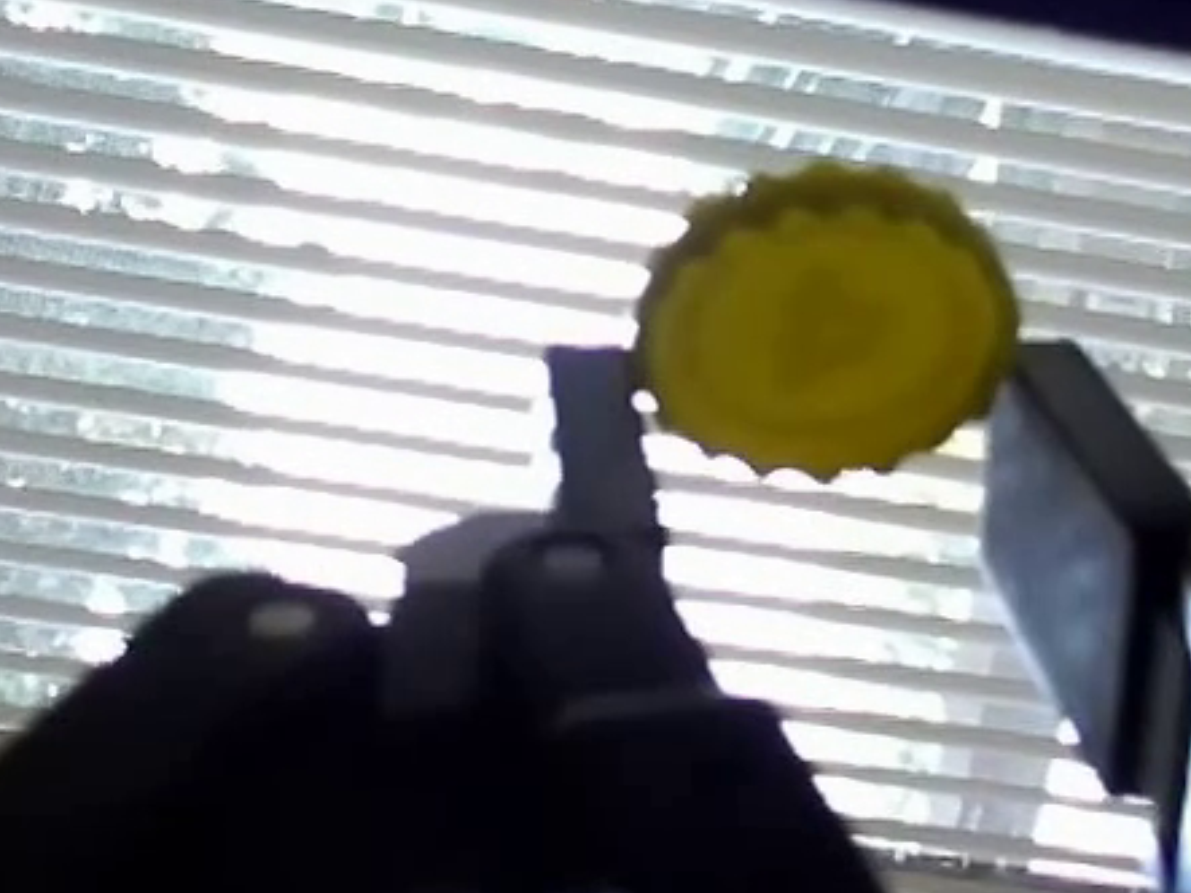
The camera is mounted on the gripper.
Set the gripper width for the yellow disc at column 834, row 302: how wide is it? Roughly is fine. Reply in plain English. roughly 0.03 m
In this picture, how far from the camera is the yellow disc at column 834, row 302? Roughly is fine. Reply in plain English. Maybe 0.16 m.
